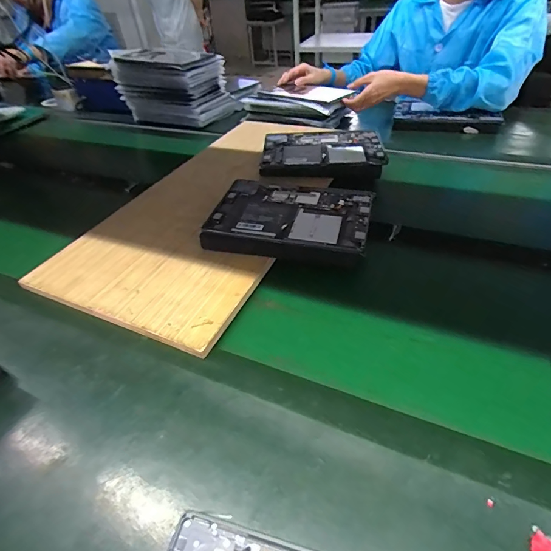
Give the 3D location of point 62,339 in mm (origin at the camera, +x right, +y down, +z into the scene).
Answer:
(-286, 87, 479)

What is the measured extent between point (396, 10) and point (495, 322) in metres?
0.993

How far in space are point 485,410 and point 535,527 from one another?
0.346 ft

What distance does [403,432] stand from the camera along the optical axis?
355mm

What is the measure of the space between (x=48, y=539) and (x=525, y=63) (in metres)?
1.207

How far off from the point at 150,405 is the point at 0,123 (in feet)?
3.888

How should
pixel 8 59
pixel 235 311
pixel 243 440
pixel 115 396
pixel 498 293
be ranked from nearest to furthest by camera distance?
pixel 243 440 < pixel 115 396 < pixel 235 311 < pixel 498 293 < pixel 8 59

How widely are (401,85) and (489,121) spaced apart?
0.225 meters

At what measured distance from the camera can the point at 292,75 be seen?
1.058 metres

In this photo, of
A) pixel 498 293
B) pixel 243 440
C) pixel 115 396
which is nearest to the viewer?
pixel 243 440

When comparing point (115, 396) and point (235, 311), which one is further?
point (235, 311)

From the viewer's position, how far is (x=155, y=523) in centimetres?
32.1

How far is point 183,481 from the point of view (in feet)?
1.123

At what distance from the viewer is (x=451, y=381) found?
15.71 inches

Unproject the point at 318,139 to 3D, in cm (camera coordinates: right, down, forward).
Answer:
(9.6, -30.5, 80.1)

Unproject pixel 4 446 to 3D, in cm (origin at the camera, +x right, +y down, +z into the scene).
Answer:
(-29.9, 18.8, 39.1)

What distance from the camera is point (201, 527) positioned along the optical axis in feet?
0.955

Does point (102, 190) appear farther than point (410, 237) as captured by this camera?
Yes

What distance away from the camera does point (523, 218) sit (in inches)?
26.03

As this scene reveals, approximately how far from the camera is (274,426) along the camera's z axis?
369 millimetres

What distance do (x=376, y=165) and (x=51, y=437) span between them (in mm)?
664

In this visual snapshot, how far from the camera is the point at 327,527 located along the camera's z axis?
1.013 feet

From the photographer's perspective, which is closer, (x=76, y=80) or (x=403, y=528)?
(x=403, y=528)
